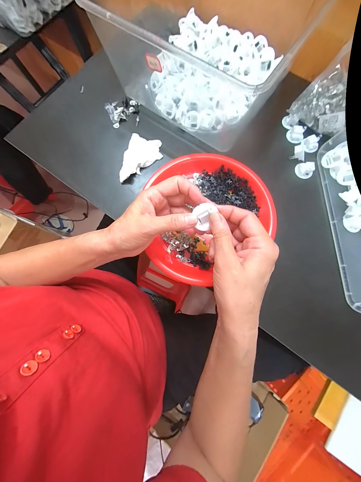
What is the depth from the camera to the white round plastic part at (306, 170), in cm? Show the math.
Edge pixels: (294, 169), (315, 169)
Real span parallel to the image plane ≈ 4.0 cm
Apparent span = 315 − 294 = 21 px
Focal length ≈ 170 px
Depth = focal length × real span ÷ apparent span = 170 × 4.0 ÷ 21 = 32.4 cm
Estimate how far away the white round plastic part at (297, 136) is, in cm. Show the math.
Edge pixels: (285, 134), (303, 134)
Real span parallel to the image plane ≈ 3.6 cm
Apparent span = 303 − 285 = 18 px
Depth = focal length × real span ÷ apparent span = 170 × 3.6 ÷ 18 = 34.0 cm
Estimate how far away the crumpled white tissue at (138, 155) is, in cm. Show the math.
Edge pixels: (159, 140), (120, 182)
Real span parallel to the image plane ≈ 11.2 cm
Apparent span = √((159 − 120)² + (182 − 140)²) = 57 px
Depth = focal length × real span ÷ apparent span = 170 × 11.2 ÷ 57 = 33.4 cm
